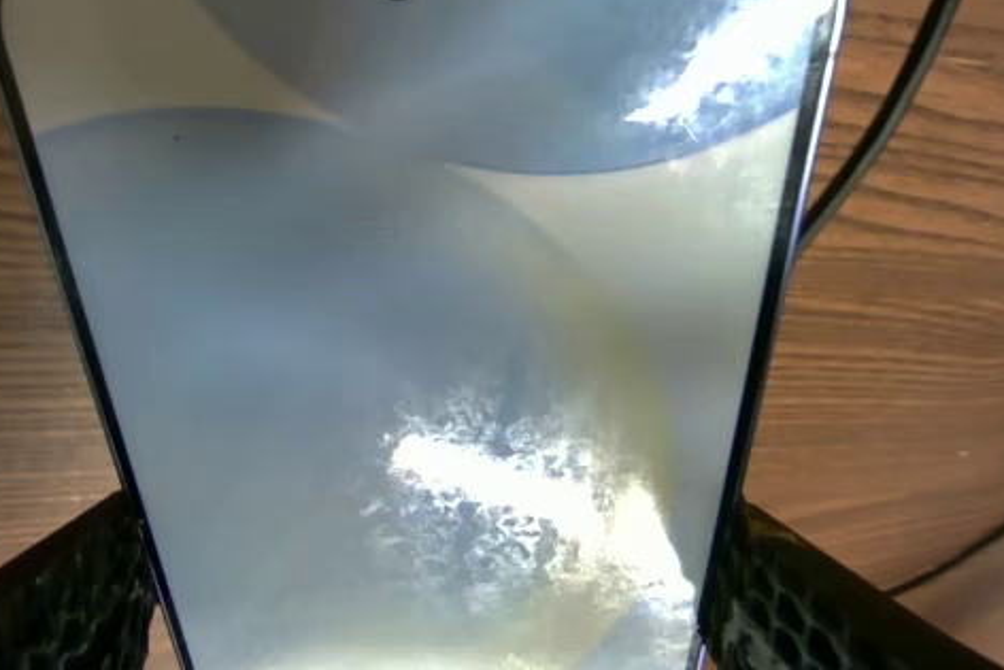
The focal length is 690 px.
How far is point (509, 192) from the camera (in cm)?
6.8
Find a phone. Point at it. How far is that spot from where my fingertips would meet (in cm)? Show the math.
Where the fingertips would meet: at (440, 533), depth ≈ 9.5 cm
Phone: at (417, 139), depth ≈ 6.5 cm
Forward = object depth - fingertip depth = 6.5 - 9.5 = -3.0 cm
Right of the fingertips ≈ -0.2 cm
Down from the fingertips ≈ -4.8 cm
Total distance = √(forward² + right² + down²) = √((-3.0)² + (-0.2)² + (-4.8)²) = 5.7 cm
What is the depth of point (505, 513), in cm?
8.7
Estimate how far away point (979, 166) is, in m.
0.186
